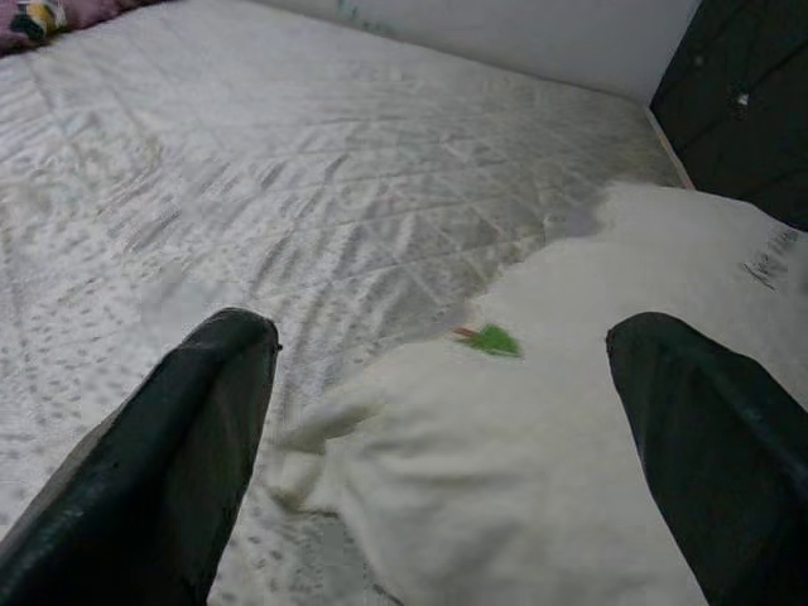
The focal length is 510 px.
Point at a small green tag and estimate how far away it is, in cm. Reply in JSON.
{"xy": [493, 340], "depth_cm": 37.3}
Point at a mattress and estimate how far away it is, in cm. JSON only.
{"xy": [208, 154], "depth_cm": 73.3}
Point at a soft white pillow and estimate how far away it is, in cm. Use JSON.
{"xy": [481, 474], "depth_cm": 31.3}
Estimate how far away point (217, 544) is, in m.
0.077
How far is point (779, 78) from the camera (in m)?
0.796
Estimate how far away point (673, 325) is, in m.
0.091
